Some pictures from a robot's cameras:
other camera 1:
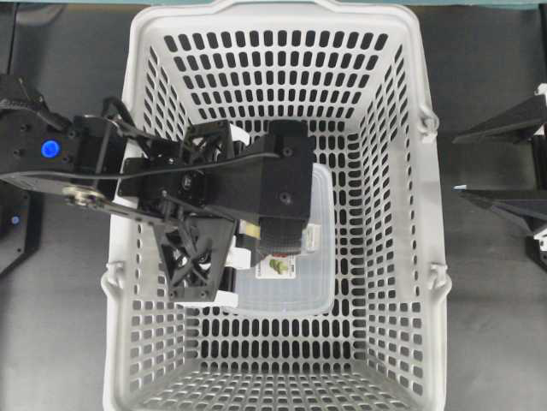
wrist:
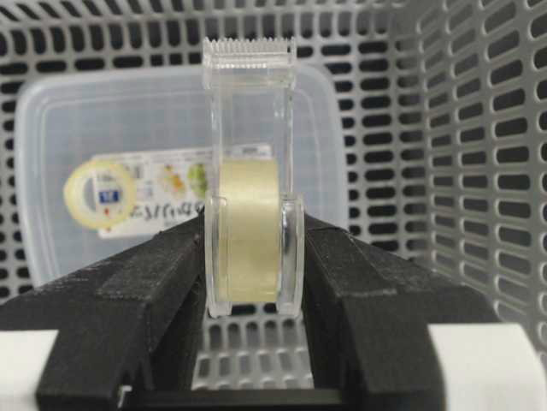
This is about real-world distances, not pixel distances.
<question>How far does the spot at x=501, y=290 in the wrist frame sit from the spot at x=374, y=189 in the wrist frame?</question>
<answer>~0.128 m</answer>
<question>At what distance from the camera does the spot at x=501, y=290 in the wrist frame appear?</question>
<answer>~0.346 m</answer>
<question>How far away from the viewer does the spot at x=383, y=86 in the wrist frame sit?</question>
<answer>~0.433 m</answer>
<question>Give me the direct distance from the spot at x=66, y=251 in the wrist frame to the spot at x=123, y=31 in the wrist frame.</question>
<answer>~0.173 m</answer>
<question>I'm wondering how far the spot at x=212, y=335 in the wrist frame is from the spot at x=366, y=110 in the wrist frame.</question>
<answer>~0.214 m</answer>
